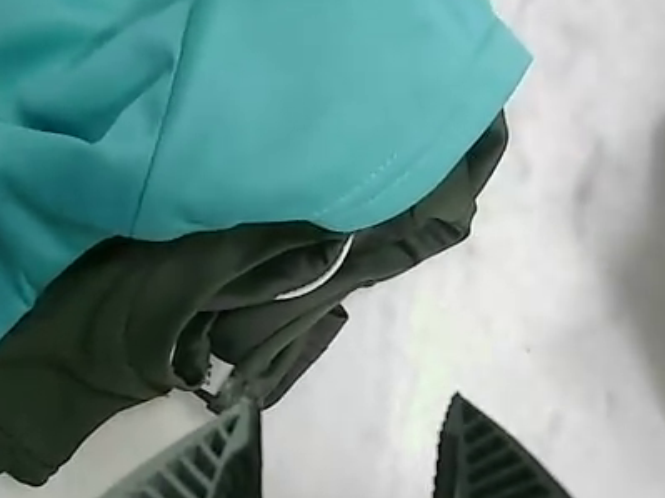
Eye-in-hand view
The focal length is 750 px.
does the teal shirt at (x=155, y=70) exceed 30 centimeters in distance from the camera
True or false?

false

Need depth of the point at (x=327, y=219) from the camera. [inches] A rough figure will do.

about 8 inches

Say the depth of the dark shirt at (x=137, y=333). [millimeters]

about 221 millimeters

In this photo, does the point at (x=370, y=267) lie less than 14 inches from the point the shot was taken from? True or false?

true

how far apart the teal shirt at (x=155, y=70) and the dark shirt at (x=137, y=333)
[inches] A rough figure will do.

about 3 inches

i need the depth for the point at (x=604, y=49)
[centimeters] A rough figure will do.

about 24 centimeters

